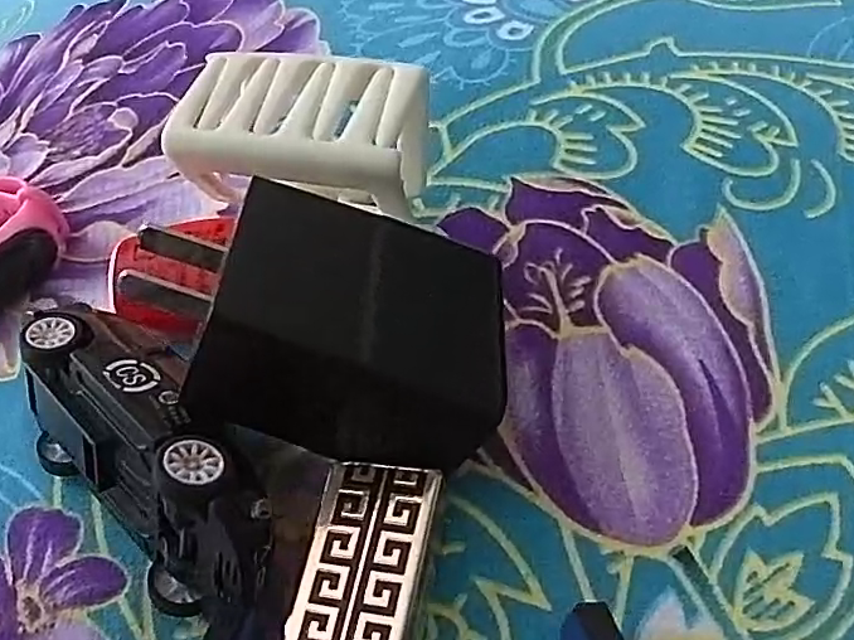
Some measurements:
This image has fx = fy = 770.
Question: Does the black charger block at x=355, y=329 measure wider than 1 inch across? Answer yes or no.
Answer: Yes.

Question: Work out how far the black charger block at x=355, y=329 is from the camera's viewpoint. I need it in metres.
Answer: 0.123 metres.

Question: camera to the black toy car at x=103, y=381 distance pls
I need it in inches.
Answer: 5.1 inches.

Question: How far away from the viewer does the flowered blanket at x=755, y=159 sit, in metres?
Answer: 0.179 metres.

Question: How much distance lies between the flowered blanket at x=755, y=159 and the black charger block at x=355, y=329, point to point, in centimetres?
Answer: 12.6 centimetres.

